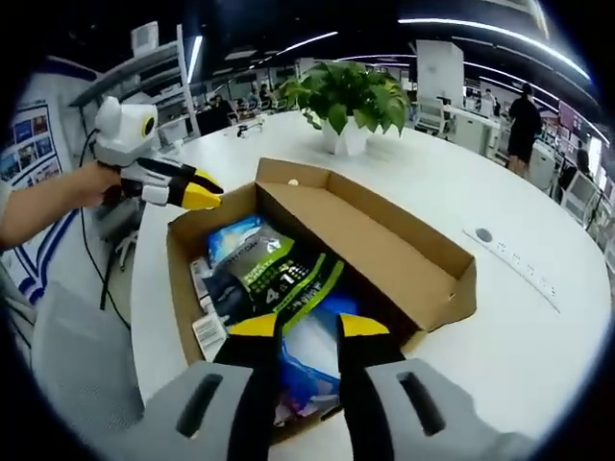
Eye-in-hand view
With the spot at column 143, row 262 set to zero depth, the spot at column 241, row 87 sits at 4.72 metres.
The estimated distance from the spot at column 348, row 69 to the spot at column 143, row 262 is 0.64 metres.
The z-distance from the camera to the spot at column 336, row 70 is 0.37 metres.
The camera sees the spot at column 329, row 201 at a depth of 0.33 metres.
In the real scene, the spot at column 329, row 201 and the spot at column 304, row 132 are separated by 0.67 metres, point to point.
The depth of the spot at column 348, row 69 is 0.38 metres.
From the spot at column 336, row 70 to the spot at column 241, row 87 it is 6.52 metres.
The spot at column 457, row 191 is at a depth of 0.39 metres.
